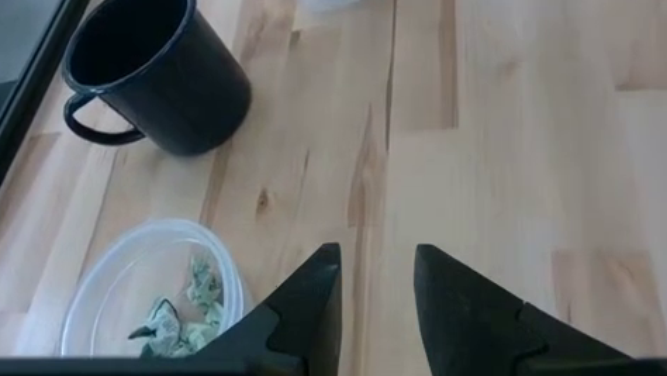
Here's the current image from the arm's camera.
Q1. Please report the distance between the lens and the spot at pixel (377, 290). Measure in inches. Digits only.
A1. 9.9

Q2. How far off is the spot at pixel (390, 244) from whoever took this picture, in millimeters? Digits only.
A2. 261

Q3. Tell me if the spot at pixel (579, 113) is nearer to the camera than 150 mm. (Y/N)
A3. N

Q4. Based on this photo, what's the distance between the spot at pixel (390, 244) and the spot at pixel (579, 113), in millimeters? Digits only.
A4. 131

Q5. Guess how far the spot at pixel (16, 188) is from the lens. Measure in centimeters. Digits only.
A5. 40.4

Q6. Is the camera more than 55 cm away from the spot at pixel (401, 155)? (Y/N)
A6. N

